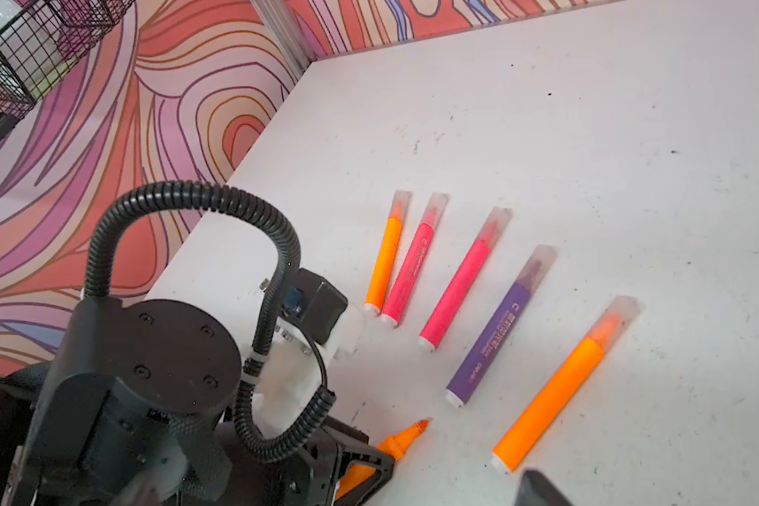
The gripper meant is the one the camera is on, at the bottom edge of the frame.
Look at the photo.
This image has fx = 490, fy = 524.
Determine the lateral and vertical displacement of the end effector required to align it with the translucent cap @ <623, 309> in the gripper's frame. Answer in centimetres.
right 19.8 cm and down 11.5 cm
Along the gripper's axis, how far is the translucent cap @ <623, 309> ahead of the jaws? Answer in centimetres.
21.6 cm
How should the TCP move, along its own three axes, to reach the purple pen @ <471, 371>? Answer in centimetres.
right 9.8 cm, down 16.3 cm and forward 21.2 cm
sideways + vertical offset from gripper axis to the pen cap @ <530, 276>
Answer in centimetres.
right 15.1 cm and down 12.1 cm
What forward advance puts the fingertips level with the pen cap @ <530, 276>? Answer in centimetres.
26.3 cm
